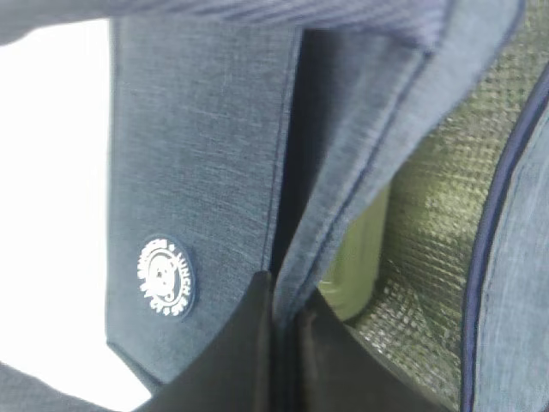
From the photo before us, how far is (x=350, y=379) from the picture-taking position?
6.9 cm

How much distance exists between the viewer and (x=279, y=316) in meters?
0.099

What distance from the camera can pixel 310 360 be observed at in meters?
0.076

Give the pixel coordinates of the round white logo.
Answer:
(165,276)

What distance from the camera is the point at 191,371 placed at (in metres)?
0.072

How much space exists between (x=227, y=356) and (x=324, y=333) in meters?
0.020

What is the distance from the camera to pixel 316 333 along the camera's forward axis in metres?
0.085

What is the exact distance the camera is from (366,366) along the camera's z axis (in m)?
0.074

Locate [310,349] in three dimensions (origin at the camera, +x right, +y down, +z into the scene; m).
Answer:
(0.007, 0.030, 0.079)

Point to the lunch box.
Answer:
(356,258)

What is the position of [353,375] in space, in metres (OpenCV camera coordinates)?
(0.013, 0.031, 0.071)

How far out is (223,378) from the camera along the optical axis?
0.069m

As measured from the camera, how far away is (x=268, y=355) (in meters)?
0.082
